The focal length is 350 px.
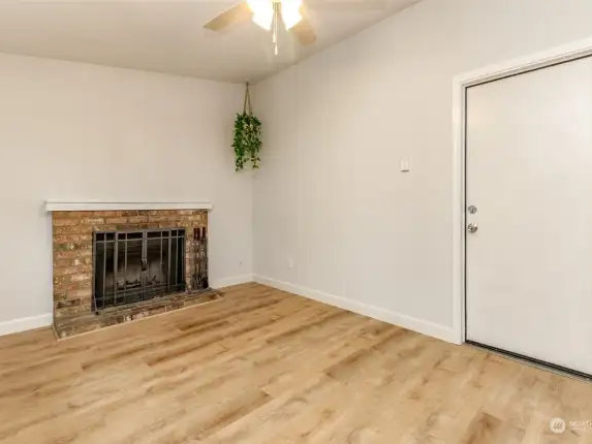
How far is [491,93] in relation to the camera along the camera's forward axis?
2.48 m

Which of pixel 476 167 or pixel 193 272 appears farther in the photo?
pixel 193 272

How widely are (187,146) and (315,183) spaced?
1.66 metres

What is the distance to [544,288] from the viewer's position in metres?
2.27

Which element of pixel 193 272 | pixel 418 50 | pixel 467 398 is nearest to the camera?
pixel 467 398

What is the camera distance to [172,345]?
276cm

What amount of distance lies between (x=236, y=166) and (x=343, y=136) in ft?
5.59

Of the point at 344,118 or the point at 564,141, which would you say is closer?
the point at 564,141

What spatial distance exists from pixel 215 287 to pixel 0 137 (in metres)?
2.62

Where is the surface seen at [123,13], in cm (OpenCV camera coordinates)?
(-133, -160, 268)

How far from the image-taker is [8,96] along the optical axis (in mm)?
3175

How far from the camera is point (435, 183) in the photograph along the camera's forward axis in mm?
2749

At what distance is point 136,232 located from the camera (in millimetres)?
3787

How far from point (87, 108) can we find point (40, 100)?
0.38 meters

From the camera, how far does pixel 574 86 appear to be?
212 centimetres

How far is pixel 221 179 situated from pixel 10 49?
232cm

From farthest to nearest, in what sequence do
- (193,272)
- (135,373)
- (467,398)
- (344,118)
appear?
1. (193,272)
2. (344,118)
3. (135,373)
4. (467,398)

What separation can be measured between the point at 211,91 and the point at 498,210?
3483 mm

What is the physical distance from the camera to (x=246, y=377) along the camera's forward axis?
224cm

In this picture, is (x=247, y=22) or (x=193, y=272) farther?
(x=193, y=272)

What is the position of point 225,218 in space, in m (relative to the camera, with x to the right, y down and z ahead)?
(-0.92, -0.05, 4.54)

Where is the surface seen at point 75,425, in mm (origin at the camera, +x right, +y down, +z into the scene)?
(-1125, 1043, 1780)

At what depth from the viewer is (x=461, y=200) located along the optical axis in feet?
8.61
